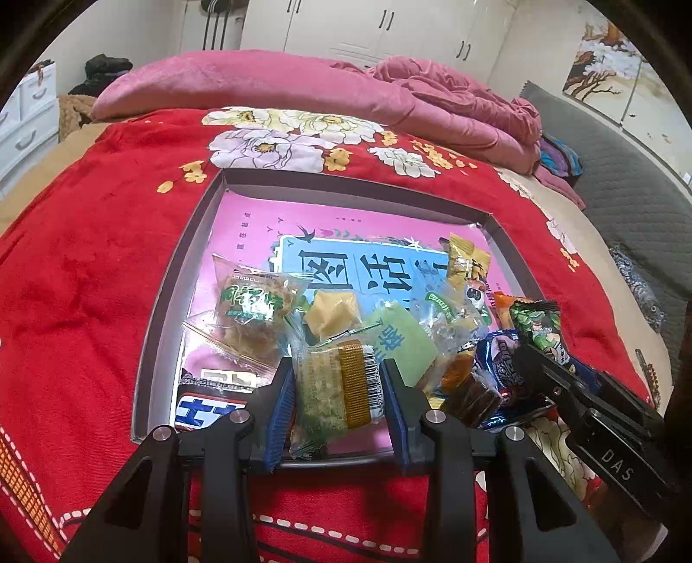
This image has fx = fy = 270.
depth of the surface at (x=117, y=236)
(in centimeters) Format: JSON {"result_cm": 16}
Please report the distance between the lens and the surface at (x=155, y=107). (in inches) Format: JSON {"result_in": 14}
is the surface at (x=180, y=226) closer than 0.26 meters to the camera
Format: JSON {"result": true}
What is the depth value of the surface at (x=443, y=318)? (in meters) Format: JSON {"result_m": 0.14}
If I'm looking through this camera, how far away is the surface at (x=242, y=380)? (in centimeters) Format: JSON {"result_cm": 13}
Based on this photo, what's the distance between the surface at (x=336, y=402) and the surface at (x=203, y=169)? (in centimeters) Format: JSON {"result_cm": 27}
